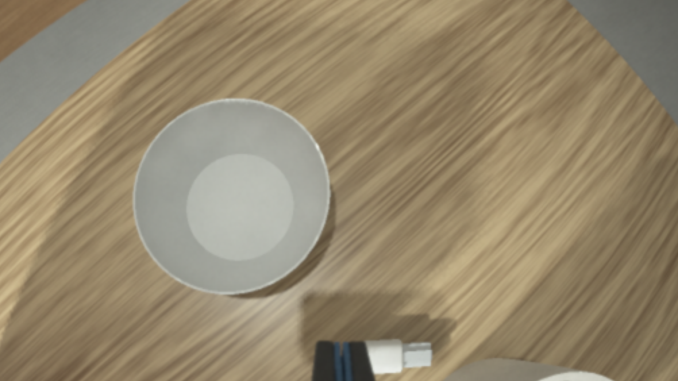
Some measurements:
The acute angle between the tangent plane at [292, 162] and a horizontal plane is 60 deg.
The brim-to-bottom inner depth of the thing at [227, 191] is 3.1 centimeters.
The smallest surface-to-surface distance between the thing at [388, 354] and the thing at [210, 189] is 5.3 centimeters.
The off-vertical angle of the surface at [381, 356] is 87 deg.
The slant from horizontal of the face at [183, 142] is 63 deg.
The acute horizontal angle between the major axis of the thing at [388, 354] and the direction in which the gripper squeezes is 3 deg.
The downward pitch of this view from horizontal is 76 deg.
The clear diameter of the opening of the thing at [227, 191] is 8.8 centimeters.
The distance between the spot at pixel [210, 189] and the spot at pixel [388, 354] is 12.2 centimeters.
